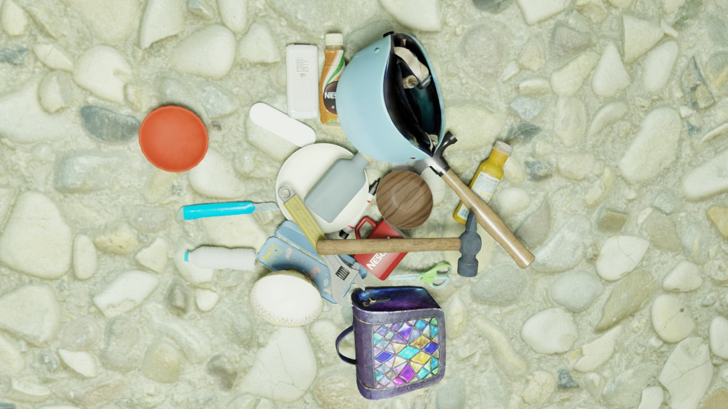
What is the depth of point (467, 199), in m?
1.03
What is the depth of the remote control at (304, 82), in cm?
97.9
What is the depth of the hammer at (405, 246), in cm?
100.2
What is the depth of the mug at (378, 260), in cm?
106.9
